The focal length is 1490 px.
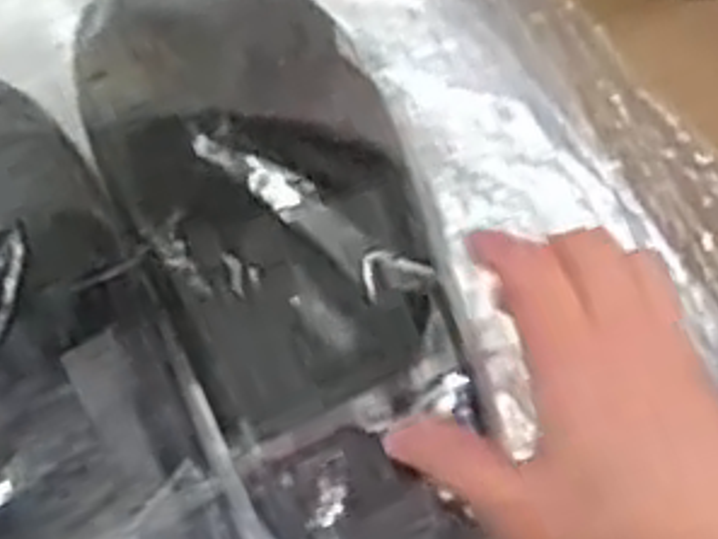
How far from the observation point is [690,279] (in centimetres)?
55.4

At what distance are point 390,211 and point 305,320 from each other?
5.3 centimetres

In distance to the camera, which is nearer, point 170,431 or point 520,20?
point 170,431

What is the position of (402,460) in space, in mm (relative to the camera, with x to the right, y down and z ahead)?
(15, 64, 499)

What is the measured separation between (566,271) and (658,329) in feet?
0.115

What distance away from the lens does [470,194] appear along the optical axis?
0.565 metres

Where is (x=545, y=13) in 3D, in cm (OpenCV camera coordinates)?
(7.7, -10.6, 61.8)

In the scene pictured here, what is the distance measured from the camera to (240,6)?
596 mm

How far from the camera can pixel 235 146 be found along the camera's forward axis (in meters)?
0.512

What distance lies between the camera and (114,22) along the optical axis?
58.6 cm

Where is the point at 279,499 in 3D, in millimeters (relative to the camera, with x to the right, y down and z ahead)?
(-27, 77, 497)

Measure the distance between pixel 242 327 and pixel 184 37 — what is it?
13.8 centimetres

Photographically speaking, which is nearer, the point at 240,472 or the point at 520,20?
the point at 240,472

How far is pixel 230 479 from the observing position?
1.629ft

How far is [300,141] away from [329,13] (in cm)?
10.7

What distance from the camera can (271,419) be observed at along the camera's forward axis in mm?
505

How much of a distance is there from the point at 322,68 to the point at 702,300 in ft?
0.557

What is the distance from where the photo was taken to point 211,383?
50.3cm

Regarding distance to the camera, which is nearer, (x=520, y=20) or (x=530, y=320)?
(x=530, y=320)

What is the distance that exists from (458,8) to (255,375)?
19.6cm

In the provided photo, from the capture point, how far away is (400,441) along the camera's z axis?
0.501 m
